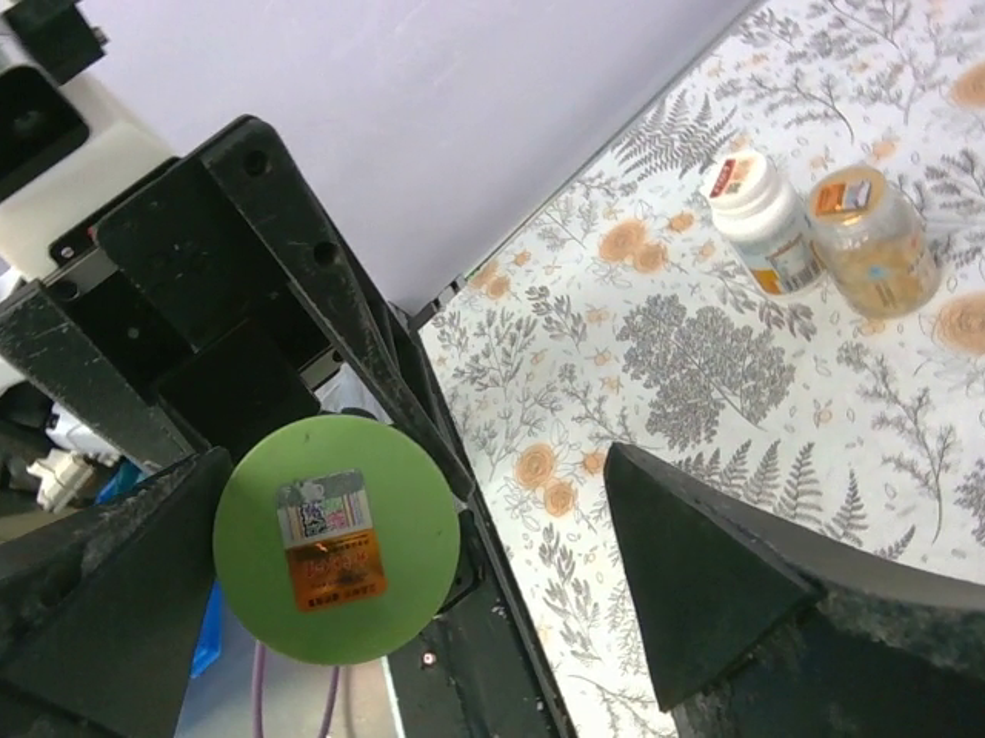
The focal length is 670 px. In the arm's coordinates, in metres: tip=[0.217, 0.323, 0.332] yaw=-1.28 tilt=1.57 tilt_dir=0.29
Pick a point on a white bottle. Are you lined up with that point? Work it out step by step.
White bottle: pixel (757, 208)
Going straight down, the gripper lands at: (860, 713)
Error right in the picture ≈ 0.069 m, after correcting for the viewing angle (in raw pixels, the point is left of the landing spot)
Error up in the picture ≈ 0.256 m
Picture right, in the arm's axes = (cos(yaw), sin(yaw)) = (cos(-1.28), sin(-1.28)) = (0.287, -0.958)
Picture up, in the arm's axes = (-sin(yaw), cos(yaw)) = (0.958, 0.287)
Move = error right × picture right + error up × picture up = 0.069 × (0.287, -0.958) + 0.256 × (0.958, 0.287) = (0.265, 0.007) m
New position = tip + move = (0.217, 0.323) + (0.265, 0.007) = (0.482, 0.330) m
Length of the move = √(0.265² + 0.007²) = 0.265 m
Lined up (within 0.02 m)? 0.265 ≥ 0.02, so no
